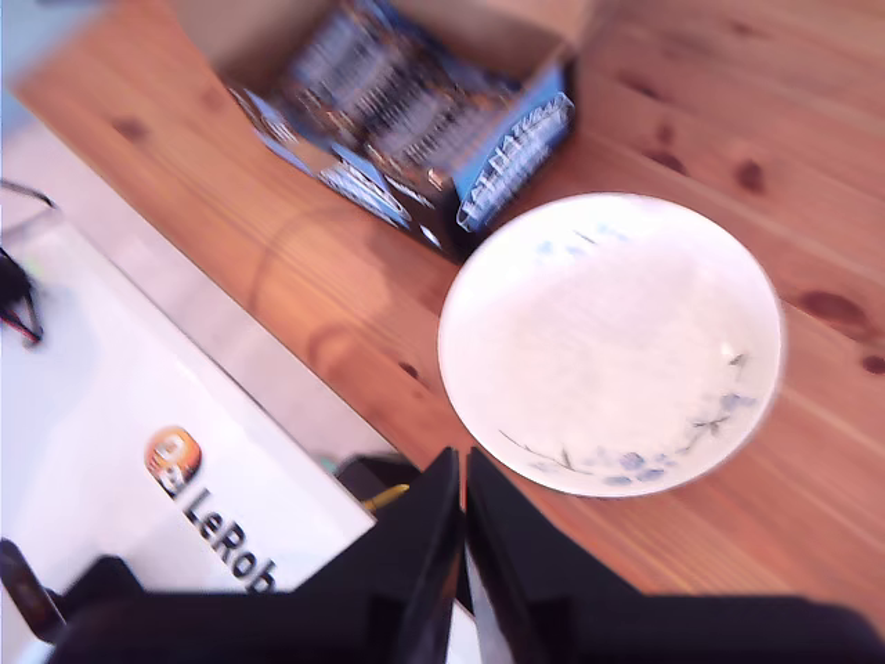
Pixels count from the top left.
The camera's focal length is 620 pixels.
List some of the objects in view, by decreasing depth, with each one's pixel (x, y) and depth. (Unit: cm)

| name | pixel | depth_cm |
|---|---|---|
| white LeRobot board | [82, 408] | 45.1 |
| blue cardboard snack box | [535, 44] | 43.2 |
| white floral plate | [596, 345] | 39.4 |

